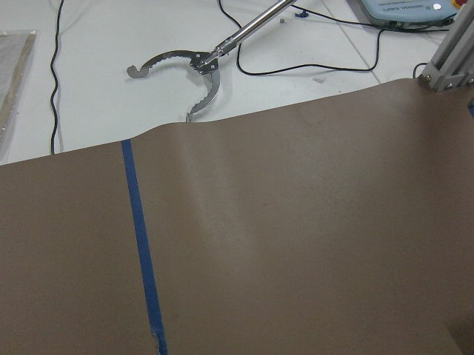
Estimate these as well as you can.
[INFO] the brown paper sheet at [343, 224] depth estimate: 331 millimetres
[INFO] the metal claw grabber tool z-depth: 556 millimetres
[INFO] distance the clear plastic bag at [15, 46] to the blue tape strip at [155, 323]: 566 millimetres
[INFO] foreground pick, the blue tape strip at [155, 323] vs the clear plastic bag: the blue tape strip
